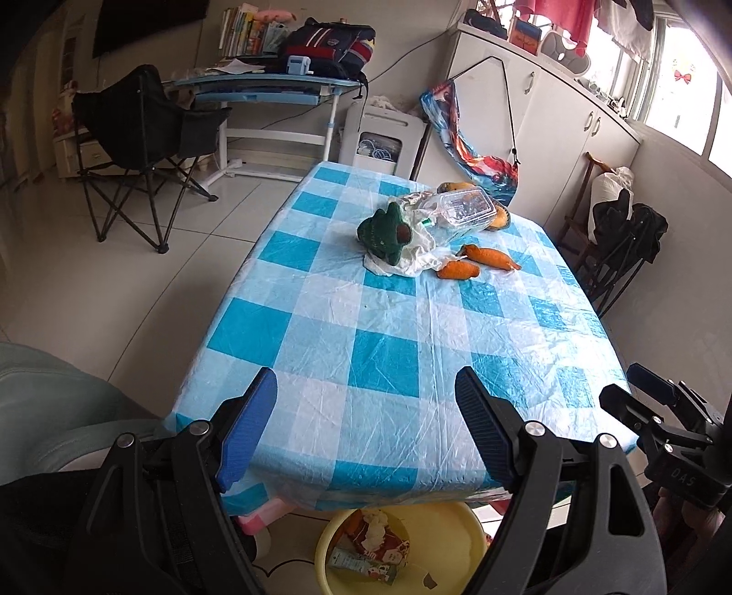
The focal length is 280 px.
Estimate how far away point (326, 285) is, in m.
0.266
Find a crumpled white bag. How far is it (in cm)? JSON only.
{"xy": [416, 261], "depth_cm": 30.2}
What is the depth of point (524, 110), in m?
0.930
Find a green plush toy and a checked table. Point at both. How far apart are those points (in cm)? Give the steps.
Green plush toy: pixel (384, 231), depth ≈ 28.7 cm
Checked table: pixel (320, 347), depth ≈ 21.6 cm
Offset in the image plane ≈ 12.1 cm
Depth offset = 28.7 − 21.6 = 7.1 cm
Straight-line distance = √(offset in the image plane² + depth offset²) = √(12.1² + 7.1²) = 14.0 cm
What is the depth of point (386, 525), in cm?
40.8
